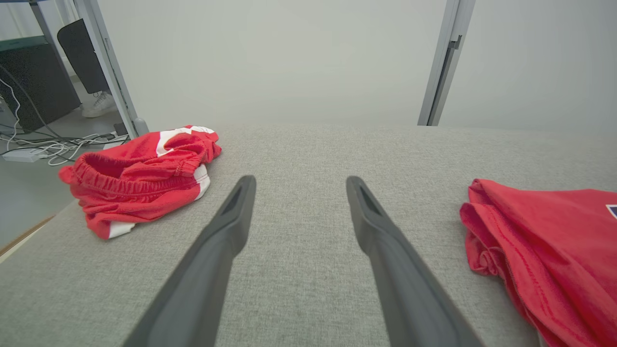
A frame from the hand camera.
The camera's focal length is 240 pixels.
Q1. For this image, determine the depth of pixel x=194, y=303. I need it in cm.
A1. 5.6

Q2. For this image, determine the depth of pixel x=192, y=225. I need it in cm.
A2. 23.9

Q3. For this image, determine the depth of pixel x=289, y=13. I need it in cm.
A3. 62.5

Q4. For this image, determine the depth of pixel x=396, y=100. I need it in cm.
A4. 71.4

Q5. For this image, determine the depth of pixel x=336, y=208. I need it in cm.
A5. 25.0

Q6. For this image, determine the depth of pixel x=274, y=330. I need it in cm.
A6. 16.2

